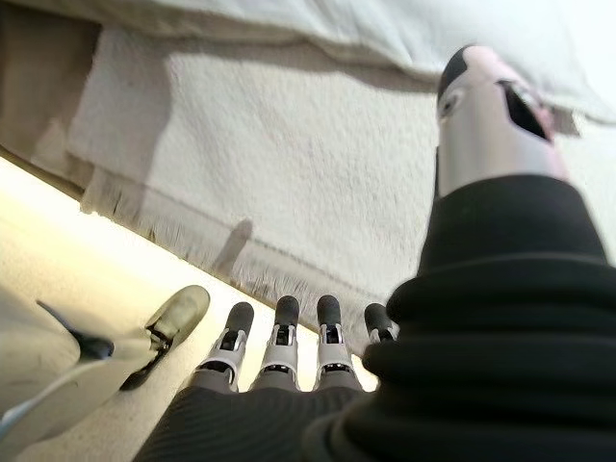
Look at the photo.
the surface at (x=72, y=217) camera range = 473 millimetres
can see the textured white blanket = yes
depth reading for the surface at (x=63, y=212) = 470 millimetres
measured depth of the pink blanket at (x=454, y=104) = not in the image
